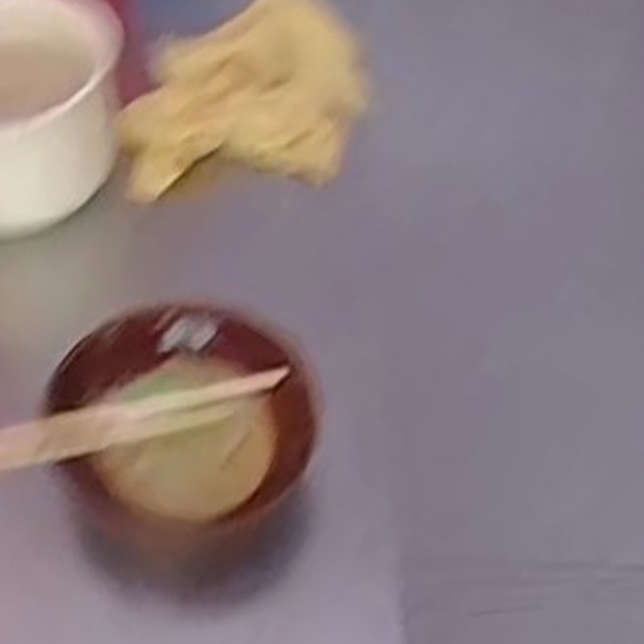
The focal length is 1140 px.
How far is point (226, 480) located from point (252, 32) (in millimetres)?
475

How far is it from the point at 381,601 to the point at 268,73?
49.3 centimetres

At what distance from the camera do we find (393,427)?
7.952 ft

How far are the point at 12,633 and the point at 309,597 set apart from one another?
0.761 feet

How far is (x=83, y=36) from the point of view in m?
0.995

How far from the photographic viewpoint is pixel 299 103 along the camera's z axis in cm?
109.2

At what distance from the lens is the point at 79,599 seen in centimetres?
90.9

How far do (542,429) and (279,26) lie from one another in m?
1.447

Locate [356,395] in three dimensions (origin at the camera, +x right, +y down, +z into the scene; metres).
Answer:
(0.070, 0.155, 2.503)

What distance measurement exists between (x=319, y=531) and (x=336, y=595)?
0.052m

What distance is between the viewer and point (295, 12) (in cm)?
110.2

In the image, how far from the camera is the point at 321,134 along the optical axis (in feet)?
3.544

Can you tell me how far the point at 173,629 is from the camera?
0.924 metres

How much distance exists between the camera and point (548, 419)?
2389mm

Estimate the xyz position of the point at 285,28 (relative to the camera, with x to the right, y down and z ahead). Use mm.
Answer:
(-35, -286, 1096)

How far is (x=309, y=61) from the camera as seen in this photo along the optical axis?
1103 mm

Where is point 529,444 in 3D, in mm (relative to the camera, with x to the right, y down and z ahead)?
(404, 238, 2353)

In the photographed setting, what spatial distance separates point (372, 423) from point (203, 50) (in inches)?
54.72
